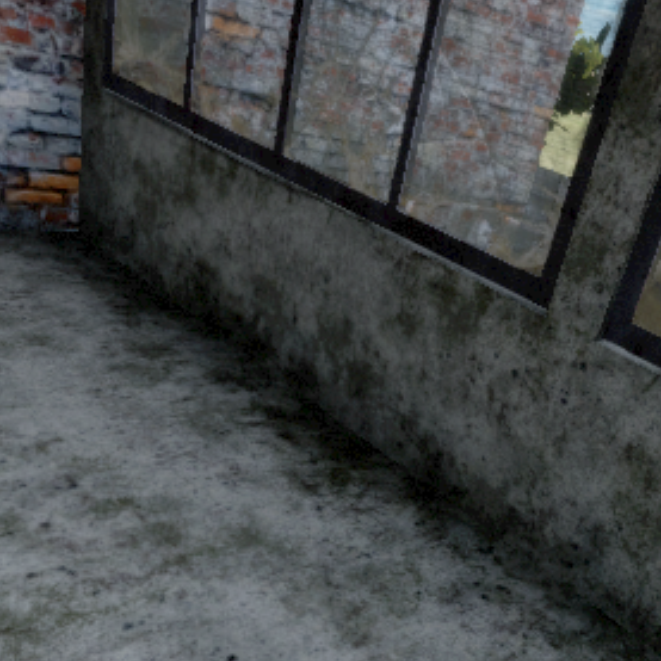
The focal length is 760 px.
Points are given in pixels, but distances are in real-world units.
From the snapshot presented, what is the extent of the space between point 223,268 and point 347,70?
7.85ft

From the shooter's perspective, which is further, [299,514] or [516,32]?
[516,32]

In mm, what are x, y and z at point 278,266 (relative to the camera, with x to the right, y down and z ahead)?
(-193, -246, 3466)

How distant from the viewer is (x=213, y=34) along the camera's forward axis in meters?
4.98

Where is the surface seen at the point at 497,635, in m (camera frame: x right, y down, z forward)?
(0.48, 0.90, 2.08)

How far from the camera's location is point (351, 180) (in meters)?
5.97

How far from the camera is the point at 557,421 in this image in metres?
2.37

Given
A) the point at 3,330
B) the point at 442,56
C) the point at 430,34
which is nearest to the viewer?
the point at 430,34

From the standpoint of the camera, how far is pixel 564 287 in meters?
2.33

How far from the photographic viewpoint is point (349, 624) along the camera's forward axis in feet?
6.73

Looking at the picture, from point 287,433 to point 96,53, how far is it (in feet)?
8.11

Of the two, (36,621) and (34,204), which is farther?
(34,204)

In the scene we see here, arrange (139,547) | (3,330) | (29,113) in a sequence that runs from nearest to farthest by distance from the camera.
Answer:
(139,547) → (3,330) → (29,113)

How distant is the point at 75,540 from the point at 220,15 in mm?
3587

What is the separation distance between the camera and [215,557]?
2.26 meters

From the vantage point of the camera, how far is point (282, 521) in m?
2.48

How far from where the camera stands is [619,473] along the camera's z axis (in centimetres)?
219

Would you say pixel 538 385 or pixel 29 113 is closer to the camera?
pixel 538 385

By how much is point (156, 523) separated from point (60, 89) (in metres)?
2.97

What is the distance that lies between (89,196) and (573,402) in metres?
3.30

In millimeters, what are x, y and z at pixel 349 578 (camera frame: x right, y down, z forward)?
(58, 751, 2243)

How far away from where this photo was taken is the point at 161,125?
409 centimetres

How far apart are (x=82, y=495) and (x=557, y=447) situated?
4.83 ft
